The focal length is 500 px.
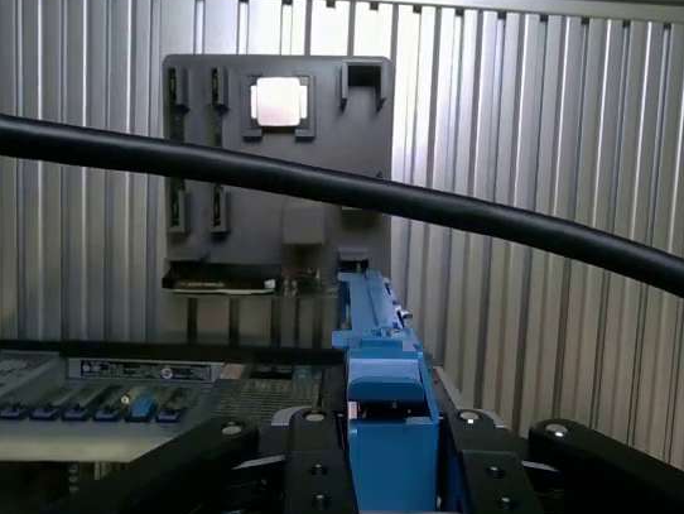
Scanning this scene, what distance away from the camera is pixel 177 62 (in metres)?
0.439

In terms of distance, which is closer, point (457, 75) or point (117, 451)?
point (117, 451)

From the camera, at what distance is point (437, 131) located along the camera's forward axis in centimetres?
46.3

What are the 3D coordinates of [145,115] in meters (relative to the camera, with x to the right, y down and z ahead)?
(-0.179, -0.129, 0.449)

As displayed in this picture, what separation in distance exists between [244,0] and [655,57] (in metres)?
0.394

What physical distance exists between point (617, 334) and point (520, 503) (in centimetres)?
47.5

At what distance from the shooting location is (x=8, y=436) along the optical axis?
11.78 inches

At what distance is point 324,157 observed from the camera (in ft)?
1.489

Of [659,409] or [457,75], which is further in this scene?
[659,409]

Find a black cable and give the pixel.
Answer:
(316, 183)

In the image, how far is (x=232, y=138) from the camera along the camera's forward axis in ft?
1.472

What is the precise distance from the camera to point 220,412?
34.7 centimetres

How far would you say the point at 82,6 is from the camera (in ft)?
1.441

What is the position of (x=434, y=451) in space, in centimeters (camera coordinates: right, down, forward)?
(2.1, 4.4, 11.3)

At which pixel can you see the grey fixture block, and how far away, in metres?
(254, 225), 0.454 metres

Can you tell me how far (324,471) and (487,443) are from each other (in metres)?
0.037

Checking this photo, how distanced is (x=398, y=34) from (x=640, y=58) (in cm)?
23.5

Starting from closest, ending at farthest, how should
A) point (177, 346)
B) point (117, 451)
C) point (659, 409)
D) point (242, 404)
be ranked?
1. point (117, 451)
2. point (242, 404)
3. point (177, 346)
4. point (659, 409)

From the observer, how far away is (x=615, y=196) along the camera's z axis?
478 millimetres
